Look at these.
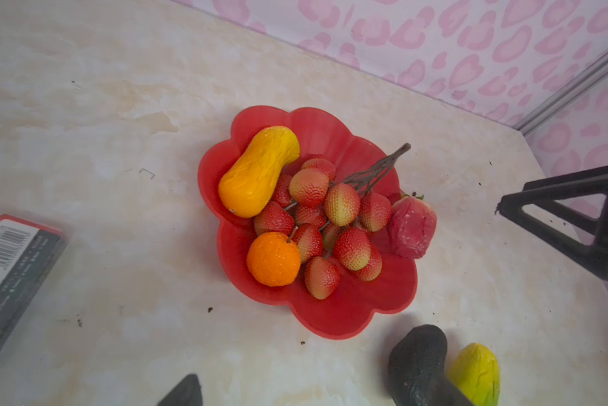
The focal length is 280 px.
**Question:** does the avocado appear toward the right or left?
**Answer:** right

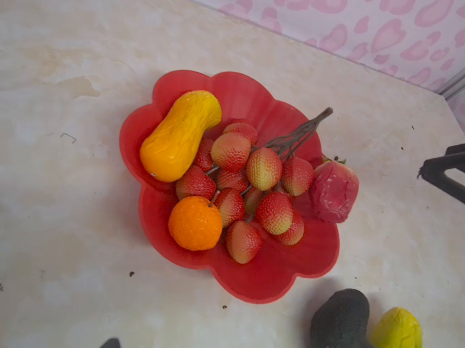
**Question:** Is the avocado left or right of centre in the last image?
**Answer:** right

